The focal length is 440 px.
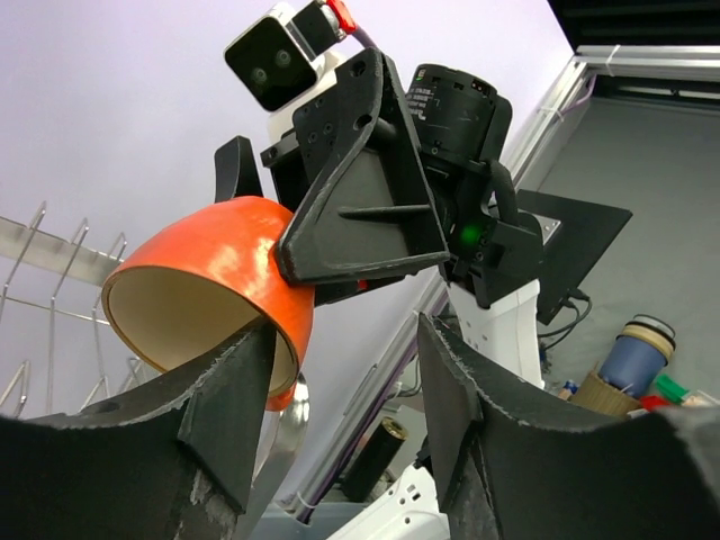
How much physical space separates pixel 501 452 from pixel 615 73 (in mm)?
791

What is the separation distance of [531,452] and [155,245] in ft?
0.36

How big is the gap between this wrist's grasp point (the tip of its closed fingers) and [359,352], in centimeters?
60.0

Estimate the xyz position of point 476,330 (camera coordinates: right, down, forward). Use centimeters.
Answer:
(8.6, 4.5, 34.5)

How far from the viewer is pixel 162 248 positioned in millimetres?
121

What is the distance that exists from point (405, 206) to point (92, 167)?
0.39 m

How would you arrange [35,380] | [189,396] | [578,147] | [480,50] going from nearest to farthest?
[189,396], [35,380], [480,50], [578,147]

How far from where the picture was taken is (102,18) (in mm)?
393

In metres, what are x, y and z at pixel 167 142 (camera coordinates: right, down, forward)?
(-0.210, -0.138, 0.458)

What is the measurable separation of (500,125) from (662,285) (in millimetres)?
2508

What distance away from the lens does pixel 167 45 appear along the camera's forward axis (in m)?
0.43

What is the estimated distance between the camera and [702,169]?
93.56 inches

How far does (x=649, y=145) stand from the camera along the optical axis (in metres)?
2.62

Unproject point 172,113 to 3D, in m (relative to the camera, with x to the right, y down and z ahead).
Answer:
(-0.202, -0.166, 0.451)

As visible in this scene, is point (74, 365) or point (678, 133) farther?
point (678, 133)

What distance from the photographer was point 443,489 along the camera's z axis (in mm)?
101

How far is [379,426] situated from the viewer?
93.1 centimetres

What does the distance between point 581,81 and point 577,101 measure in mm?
33

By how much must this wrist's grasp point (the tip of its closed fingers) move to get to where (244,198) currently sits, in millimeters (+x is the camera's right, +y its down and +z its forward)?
(-33, -50, 0)

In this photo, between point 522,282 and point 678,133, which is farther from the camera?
point 678,133

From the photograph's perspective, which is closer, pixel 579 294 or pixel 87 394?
pixel 87 394

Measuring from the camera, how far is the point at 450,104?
26.4 cm

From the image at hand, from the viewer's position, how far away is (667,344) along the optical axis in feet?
6.94

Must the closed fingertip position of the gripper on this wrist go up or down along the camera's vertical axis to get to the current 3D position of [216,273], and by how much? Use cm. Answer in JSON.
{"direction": "up", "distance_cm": 2.4}

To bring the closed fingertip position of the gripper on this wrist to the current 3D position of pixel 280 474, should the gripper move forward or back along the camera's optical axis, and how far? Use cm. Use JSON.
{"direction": "forward", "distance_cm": 7.8}

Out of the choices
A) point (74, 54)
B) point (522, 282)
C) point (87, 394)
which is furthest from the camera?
point (87, 394)

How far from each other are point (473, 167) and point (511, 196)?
39 millimetres
